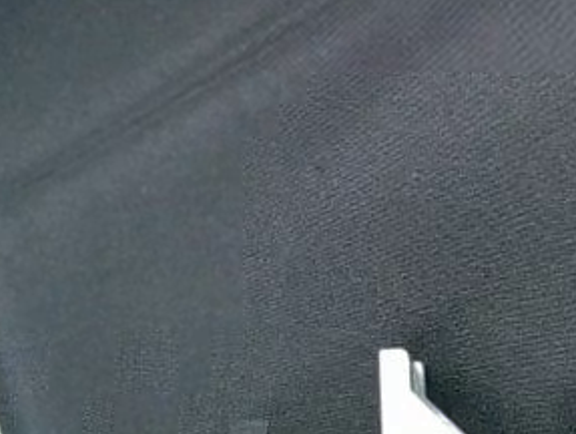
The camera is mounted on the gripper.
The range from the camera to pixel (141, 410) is 23.9 cm.
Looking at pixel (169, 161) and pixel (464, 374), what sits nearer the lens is pixel (464, 374).
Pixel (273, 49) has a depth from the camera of 26.1 cm.
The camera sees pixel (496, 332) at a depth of 21.9 cm.
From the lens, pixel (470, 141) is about 23.5 cm away.
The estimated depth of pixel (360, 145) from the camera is 24.4 cm.
